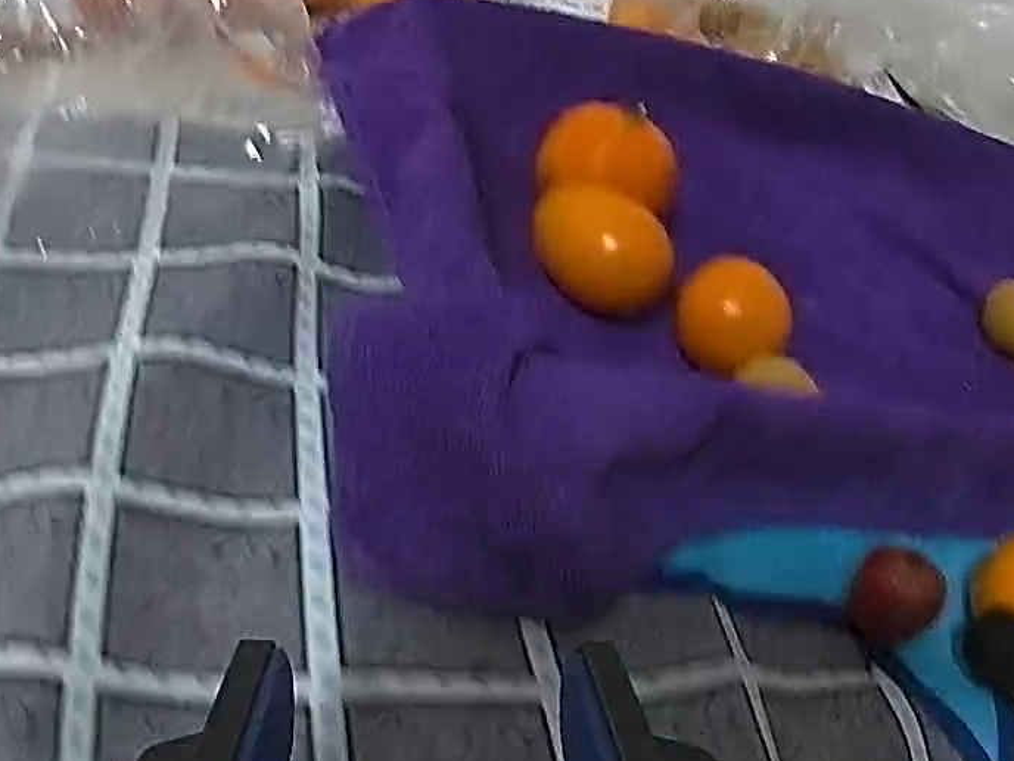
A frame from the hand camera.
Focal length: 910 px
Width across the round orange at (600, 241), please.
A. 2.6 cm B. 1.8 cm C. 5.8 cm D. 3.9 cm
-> D
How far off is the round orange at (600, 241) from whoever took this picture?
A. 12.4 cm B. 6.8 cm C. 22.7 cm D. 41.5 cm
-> C
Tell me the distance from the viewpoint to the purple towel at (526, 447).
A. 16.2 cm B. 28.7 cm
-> A
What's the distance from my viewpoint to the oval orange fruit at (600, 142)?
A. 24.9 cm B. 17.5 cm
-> A
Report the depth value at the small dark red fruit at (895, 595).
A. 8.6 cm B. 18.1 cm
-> B
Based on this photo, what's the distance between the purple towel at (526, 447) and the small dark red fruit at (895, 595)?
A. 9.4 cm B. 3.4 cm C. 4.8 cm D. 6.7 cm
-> A
